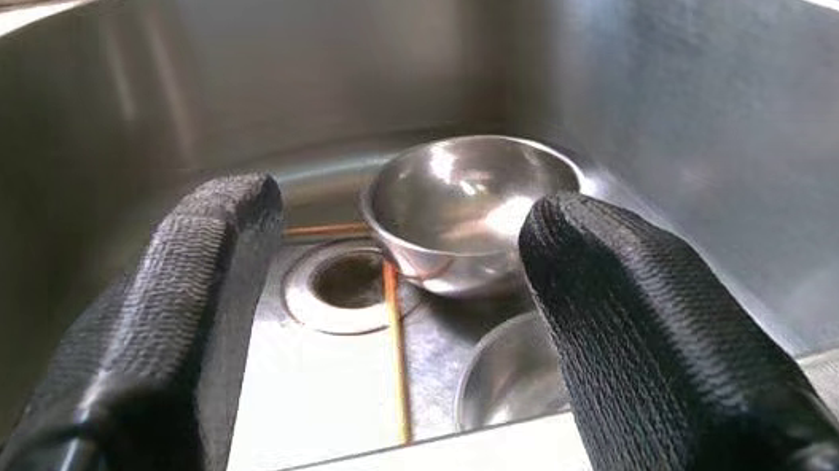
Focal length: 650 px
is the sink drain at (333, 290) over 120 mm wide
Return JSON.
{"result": false}
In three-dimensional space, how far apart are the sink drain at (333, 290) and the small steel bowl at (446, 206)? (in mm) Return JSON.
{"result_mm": 106}
